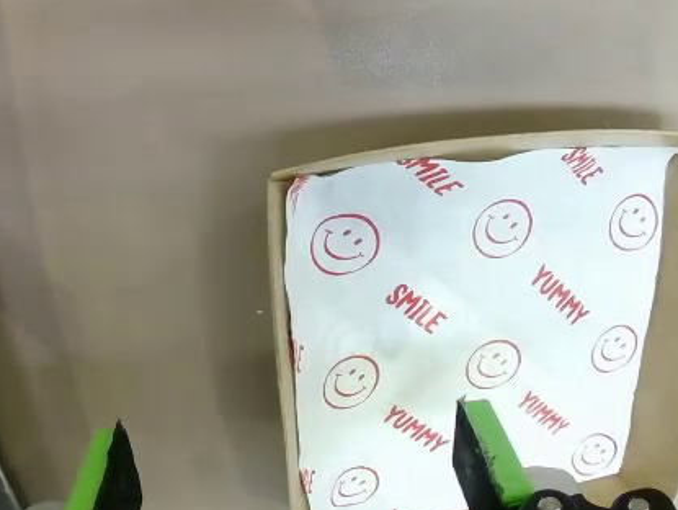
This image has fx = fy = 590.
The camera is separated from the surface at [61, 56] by 13.1 centimeters.
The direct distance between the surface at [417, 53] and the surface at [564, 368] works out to 11.1 centimeters.
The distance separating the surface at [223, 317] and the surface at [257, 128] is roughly 5.4 centimeters.
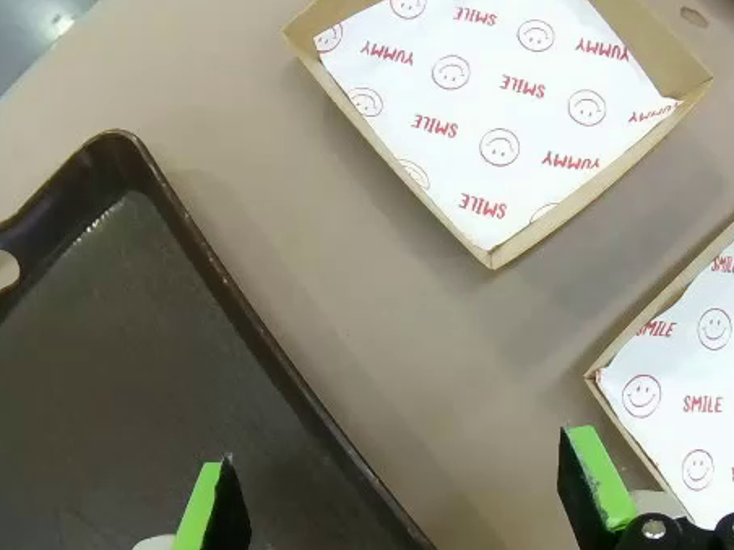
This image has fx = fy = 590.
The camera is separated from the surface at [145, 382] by 26.2 centimeters.
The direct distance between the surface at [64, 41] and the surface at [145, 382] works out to 21.7 centimeters.
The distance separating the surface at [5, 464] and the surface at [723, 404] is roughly 36.2 centimeters.
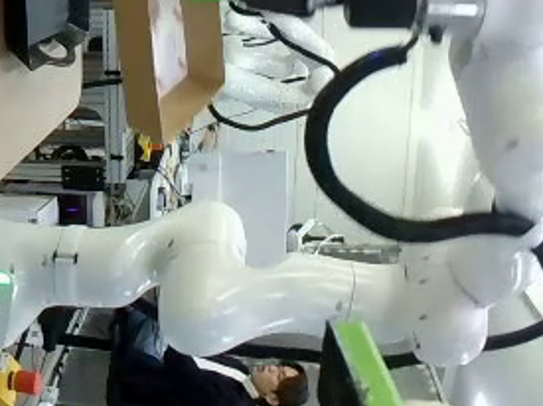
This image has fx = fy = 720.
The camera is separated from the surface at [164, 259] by 95.0 centimeters.
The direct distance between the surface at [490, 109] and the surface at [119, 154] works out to 197.6 centimeters.
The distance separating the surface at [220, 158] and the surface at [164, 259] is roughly 182.1 centimeters.
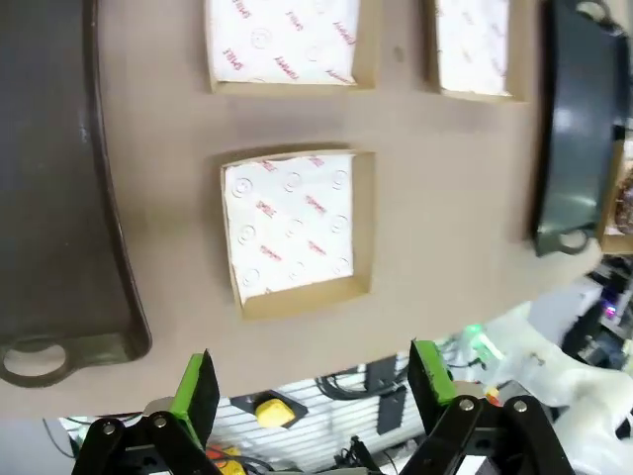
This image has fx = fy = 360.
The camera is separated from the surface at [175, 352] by 33.4 centimeters.
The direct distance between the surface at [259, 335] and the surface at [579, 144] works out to 52.6 centimeters.
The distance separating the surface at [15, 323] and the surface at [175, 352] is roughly 17.5 centimeters.
